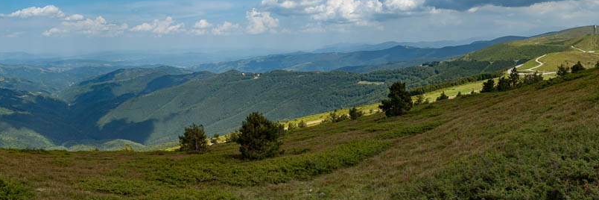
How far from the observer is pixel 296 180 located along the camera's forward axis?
22.8 m

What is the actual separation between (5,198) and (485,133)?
28.8 meters

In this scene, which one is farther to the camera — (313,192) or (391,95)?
(391,95)

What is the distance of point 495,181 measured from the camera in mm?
11779

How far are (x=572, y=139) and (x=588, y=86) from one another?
24697mm

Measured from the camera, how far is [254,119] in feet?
117

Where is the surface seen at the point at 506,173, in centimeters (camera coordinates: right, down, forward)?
(742, 264, 1219)

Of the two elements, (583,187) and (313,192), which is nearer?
(583,187)

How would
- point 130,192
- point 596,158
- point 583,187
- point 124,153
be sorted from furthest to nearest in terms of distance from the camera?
point 124,153
point 130,192
point 596,158
point 583,187

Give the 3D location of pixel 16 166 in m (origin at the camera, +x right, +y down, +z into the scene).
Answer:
(-21.01, 4.93, 23.17)

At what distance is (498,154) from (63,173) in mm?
27437

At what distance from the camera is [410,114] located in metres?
66.8

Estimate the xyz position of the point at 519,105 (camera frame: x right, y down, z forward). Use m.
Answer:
(23.12, 0.55, 35.49)

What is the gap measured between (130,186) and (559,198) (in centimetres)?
2016

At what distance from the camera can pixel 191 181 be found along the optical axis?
22.6m

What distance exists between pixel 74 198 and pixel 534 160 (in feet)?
67.1

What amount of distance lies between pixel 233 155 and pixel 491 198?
96.1 feet

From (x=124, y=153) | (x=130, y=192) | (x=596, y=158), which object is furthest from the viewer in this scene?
(x=124, y=153)

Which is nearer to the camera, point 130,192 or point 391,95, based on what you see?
point 130,192

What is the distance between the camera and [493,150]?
58.0ft

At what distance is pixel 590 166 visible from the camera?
10.9m

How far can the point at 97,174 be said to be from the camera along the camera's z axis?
2379cm

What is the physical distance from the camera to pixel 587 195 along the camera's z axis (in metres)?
9.38
